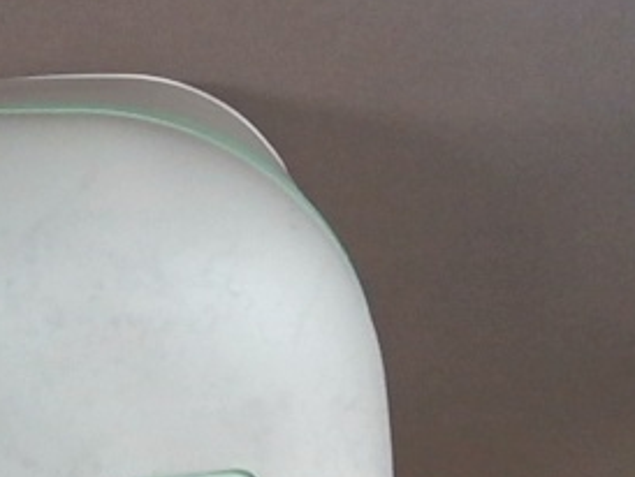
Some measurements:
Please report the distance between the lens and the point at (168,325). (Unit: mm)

The point at (168,325) sits about 141 mm away.

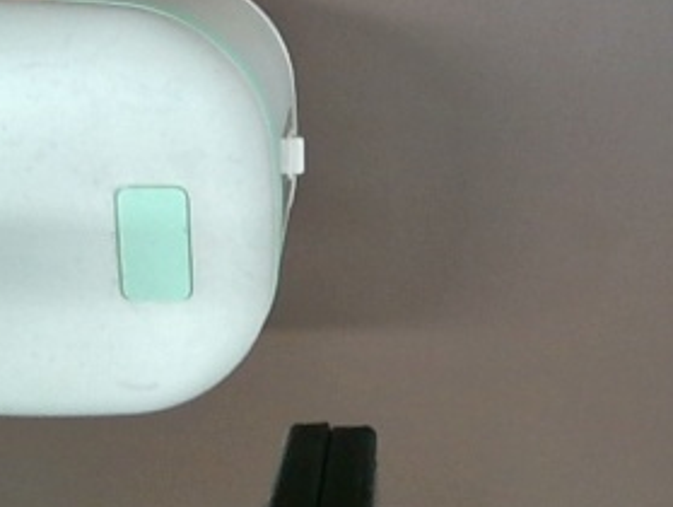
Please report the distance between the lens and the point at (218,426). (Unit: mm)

The point at (218,426) sits about 579 mm away.

